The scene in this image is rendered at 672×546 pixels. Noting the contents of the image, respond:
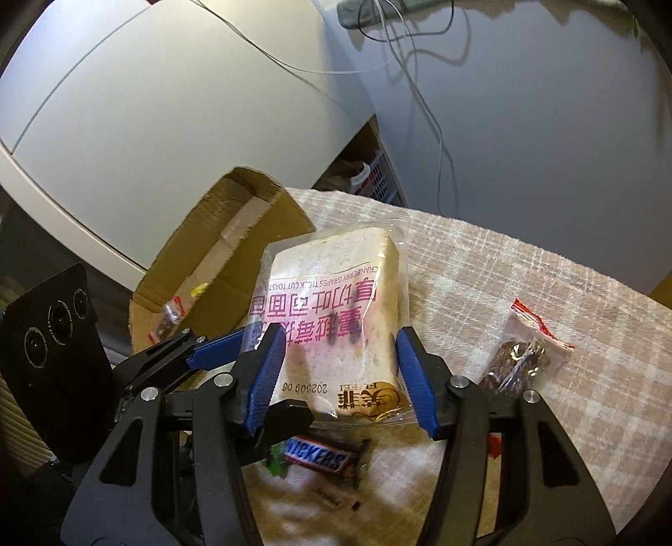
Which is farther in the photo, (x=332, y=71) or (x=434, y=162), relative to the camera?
(x=434, y=162)

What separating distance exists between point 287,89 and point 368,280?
471 millimetres

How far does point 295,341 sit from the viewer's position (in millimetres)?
122

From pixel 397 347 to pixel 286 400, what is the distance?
51 mm

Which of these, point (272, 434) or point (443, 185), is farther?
point (443, 185)

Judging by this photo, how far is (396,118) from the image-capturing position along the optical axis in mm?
581

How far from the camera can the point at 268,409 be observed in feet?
0.279

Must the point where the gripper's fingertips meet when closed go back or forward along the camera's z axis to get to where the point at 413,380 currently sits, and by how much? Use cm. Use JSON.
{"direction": "back", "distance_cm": 4.3}

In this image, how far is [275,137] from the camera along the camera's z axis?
0.443 metres

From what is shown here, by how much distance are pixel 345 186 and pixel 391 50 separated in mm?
382

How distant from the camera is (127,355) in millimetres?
439

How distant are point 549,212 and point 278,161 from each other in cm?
65.2

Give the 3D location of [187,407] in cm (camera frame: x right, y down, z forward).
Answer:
(-4.7, 4.5, 6.2)

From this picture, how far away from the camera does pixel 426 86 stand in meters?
0.444

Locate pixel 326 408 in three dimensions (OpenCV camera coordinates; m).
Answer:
(-0.005, 0.061, 0.099)

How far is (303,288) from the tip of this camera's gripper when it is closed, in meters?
0.032

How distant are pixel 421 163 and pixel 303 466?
2.405 feet

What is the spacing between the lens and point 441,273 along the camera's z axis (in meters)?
0.182

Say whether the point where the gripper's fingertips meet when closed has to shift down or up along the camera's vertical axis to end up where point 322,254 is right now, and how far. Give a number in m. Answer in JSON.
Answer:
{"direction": "up", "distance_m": 0.043}

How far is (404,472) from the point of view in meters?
0.121

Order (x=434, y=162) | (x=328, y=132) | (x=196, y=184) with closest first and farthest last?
1. (x=196, y=184)
2. (x=328, y=132)
3. (x=434, y=162)

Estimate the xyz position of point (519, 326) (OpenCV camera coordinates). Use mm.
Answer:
(118, 40, 135)

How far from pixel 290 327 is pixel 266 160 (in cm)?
41.0

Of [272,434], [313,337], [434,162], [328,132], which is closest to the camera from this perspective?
[272,434]

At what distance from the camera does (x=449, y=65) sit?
1.191 ft

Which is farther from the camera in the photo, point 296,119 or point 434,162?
point 434,162

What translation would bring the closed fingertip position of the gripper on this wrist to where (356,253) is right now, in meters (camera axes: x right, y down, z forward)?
(0.009, -0.042, 0.004)
